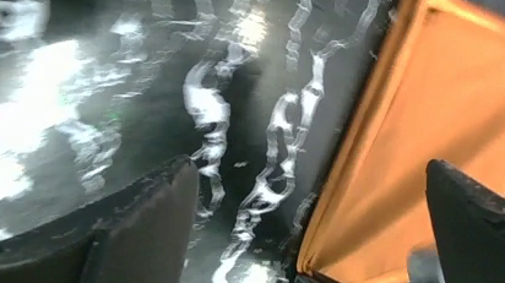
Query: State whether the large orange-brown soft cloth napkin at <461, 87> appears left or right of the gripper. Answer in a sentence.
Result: Aligning the TCP with the large orange-brown soft cloth napkin at <461, 87> requires a shift to the right.
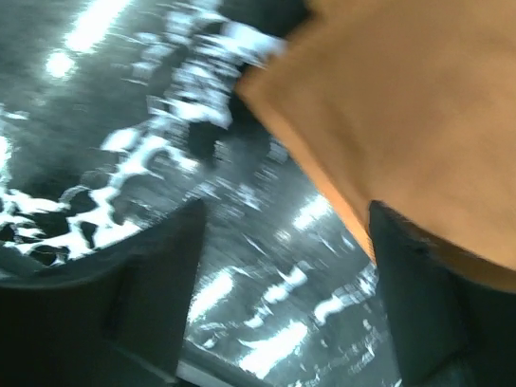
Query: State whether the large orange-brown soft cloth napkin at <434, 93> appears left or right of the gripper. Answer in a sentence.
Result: Aligning the TCP with the large orange-brown soft cloth napkin at <434, 93> requires a shift to the right.
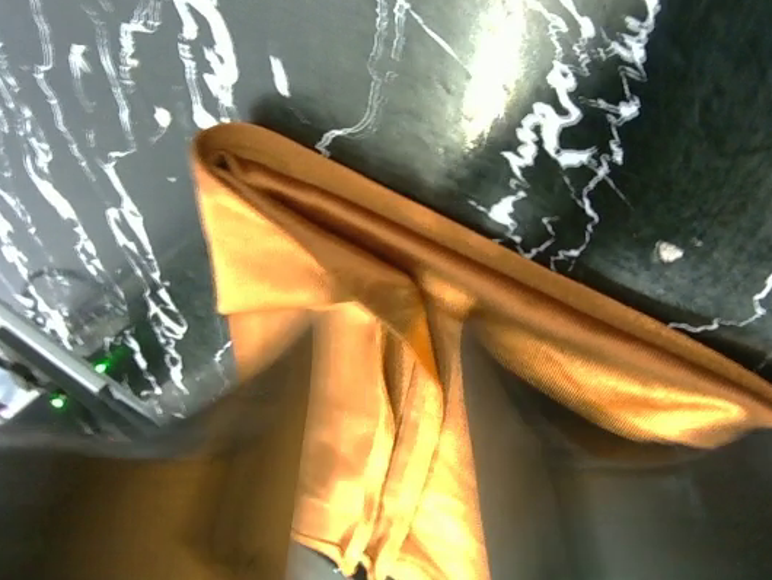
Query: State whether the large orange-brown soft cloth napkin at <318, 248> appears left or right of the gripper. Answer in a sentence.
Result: Aligning the TCP with the large orange-brown soft cloth napkin at <318, 248> requires a shift to the left.
